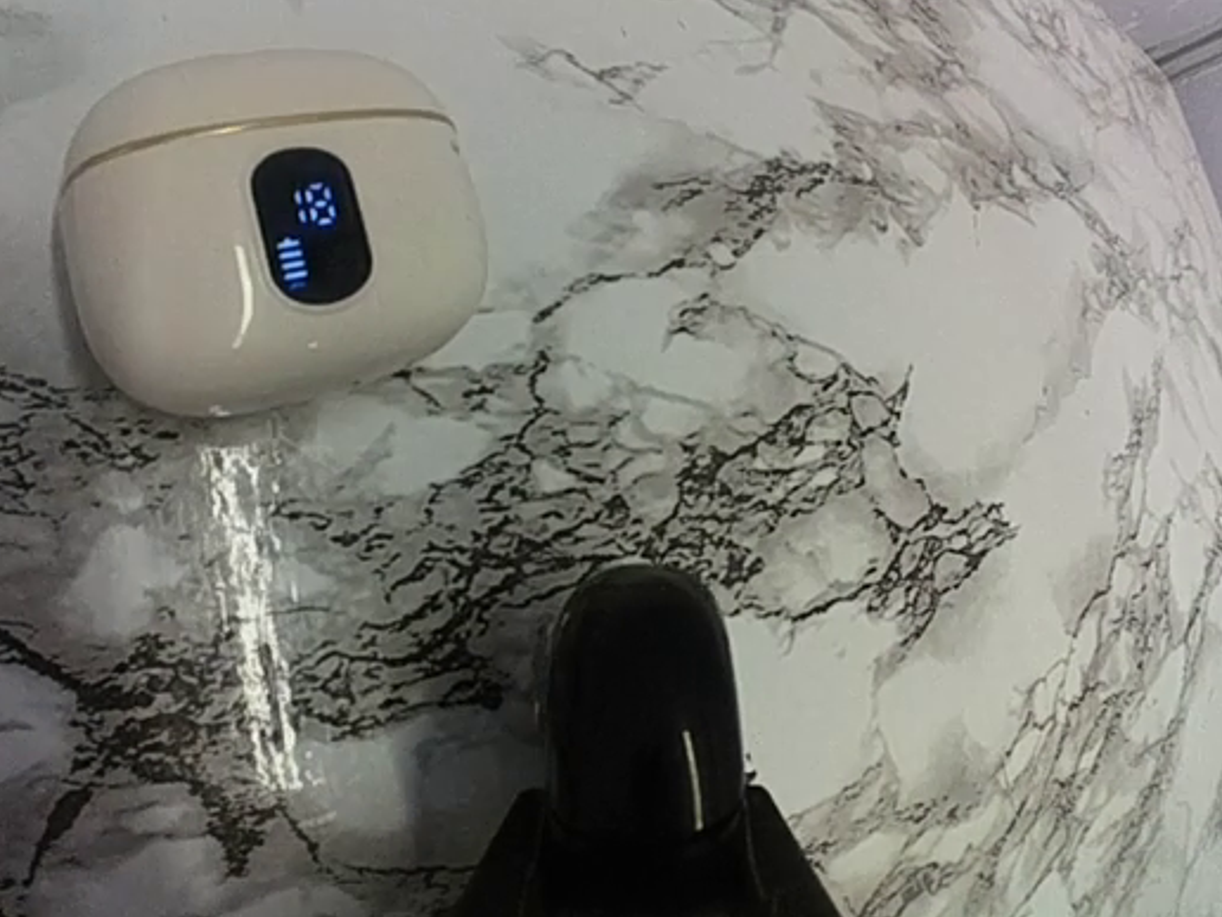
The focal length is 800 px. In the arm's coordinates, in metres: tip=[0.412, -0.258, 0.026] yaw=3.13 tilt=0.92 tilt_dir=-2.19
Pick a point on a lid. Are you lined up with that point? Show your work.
Lid: pixel (254, 88)
Where the gripper would land if lowered vertically: (566, 799)
Offset right in the picture ≈ -0.057 m
Offset up in the picture ≈ 0.085 m
Picture right, in the arm's axes = (cos(yaw), sin(yaw)) = (cos(3.13), sin(3.13)) = (-1.000, 0.012)
Picture up, in the arm's axes = (-sin(yaw), cos(yaw)) = (-0.012, -1.000)
Move = offset right × picture right + offset up × picture up = -0.057 × (-1.000, 0.012) + 0.085 × (-0.012, -1.000) = (0.056, -0.086) m
Goal = tip + move = (0.412, -0.258) + (0.056, -0.086) = (0.468, -0.344) m
Length of the move = √(0.056² + (-0.086)²) = 0.103 m
Lined up (within 0.02 m)? 0.103 ≥ 0.02, so no
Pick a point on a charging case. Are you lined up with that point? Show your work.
Charging case: pixel (271, 226)
Where the gripper would land if lowered vertically: (566, 799)
Offset right in the picture ≈ -0.051 m
Offset up in the picture ≈ 0.067 m
Picture right, in the arm's axes = (cos(yaw), sin(yaw)) = (cos(3.13), sin(3.13)) = (-1.000, 0.012)
Picture up, in the arm's axes = (-sin(yaw), cos(yaw)) = (-0.012, -1.000)
Move = offset right × picture right + offset up × picture up = -0.051 × (-1.000, 0.012) + 0.067 × (-0.012, -1.000) = (0.050, -0.068) m
Goal = tip + move = (0.412, -0.258) + (0.050, -0.068) = (0.462, -0.326) m
Length of the move = √(0.050² + (-0.068)²) = 0.084 m
Lined up (within 0.02 m)? 0.084 ≥ 0.02, so no
